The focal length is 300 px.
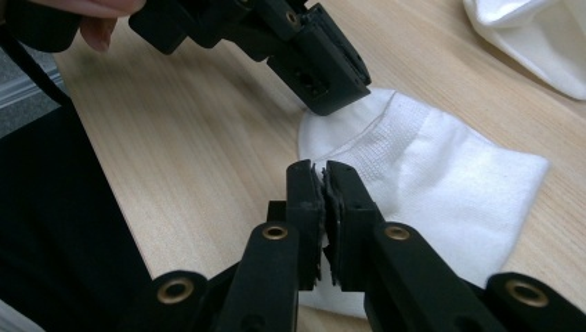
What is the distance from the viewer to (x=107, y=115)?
0.15 metres

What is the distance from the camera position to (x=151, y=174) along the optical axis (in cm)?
13.6

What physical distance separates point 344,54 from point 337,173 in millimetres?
58

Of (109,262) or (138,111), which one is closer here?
(138,111)

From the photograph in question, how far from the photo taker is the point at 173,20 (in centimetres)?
9.2

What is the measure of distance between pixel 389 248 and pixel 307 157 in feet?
0.25

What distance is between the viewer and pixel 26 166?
0.700 ft

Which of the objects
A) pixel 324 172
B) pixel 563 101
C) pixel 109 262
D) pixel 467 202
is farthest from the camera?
pixel 109 262

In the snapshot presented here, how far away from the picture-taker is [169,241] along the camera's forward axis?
0.12 meters

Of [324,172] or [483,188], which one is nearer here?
[324,172]

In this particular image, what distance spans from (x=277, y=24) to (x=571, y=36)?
0.15 meters

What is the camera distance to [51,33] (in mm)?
118

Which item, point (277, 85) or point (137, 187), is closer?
point (137, 187)

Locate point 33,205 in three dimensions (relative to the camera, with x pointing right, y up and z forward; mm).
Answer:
(-173, -26, 200)

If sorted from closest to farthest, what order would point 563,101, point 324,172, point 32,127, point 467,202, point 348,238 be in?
point 348,238 → point 324,172 → point 467,202 → point 563,101 → point 32,127

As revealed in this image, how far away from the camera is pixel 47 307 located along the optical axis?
0.571 feet

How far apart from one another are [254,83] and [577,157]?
0.505 ft

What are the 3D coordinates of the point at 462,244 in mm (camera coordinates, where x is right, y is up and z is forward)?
(67, -30, 117)

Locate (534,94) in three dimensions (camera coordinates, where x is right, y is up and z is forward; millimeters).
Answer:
(122, 36, 149)

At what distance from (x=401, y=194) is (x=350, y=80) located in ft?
0.16

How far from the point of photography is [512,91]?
150 mm

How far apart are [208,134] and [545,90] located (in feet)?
0.56

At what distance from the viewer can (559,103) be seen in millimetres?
146
